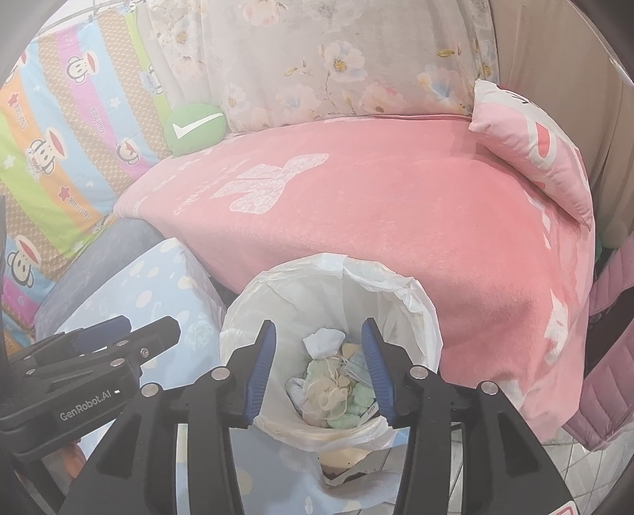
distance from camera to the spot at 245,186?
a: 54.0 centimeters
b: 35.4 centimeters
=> a: 54.0 centimeters
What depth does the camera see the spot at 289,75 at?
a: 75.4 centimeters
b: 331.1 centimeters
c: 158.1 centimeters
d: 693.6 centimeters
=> a: 75.4 centimeters
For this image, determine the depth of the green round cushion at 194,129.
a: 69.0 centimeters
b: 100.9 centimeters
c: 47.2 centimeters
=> b: 100.9 centimeters
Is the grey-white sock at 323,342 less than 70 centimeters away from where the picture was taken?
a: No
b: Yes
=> b: Yes
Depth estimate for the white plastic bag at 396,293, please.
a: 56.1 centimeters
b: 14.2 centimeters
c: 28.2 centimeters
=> c: 28.2 centimeters
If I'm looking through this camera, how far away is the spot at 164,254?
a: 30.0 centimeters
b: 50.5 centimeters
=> b: 50.5 centimeters
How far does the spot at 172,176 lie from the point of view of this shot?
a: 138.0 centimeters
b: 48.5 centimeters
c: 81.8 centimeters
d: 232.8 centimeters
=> c: 81.8 centimeters
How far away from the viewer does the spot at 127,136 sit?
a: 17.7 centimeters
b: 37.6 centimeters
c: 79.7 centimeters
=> c: 79.7 centimeters
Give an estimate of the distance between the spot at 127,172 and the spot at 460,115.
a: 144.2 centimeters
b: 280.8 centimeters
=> a: 144.2 centimeters
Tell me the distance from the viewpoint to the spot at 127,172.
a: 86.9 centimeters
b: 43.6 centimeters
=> a: 86.9 centimeters
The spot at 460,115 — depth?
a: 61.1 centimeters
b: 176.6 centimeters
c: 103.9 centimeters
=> a: 61.1 centimeters
